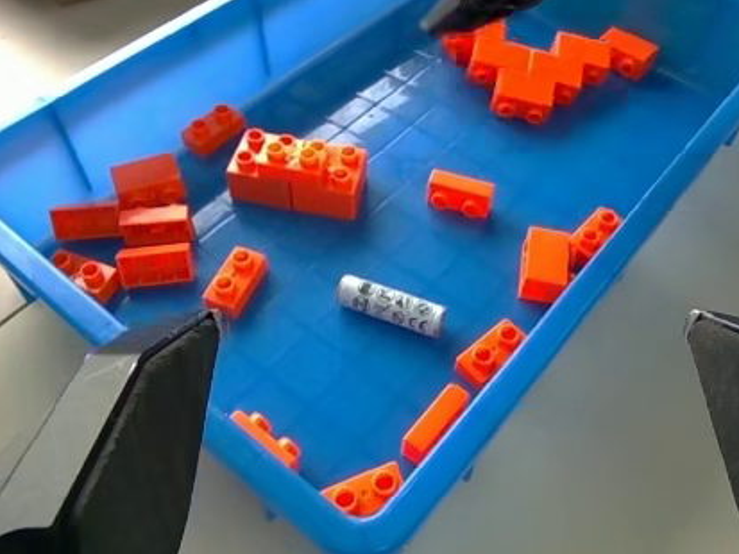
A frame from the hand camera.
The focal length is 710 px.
Tell me how far it is between the spot at <374, 420> and the spot at <376, 122>.
a) 17 cm
b) 9 cm
a
Would you say the spot at <383, 176> or the spot at <374, 420> is farther from the camera?
a) the spot at <374, 420>
b) the spot at <383, 176>
b
Can you estimate how far the spot at <383, 176> is from the spot at <707, 340>?
a) 59 cm
b) 27 cm
c) 12 cm
d) 6 cm
b
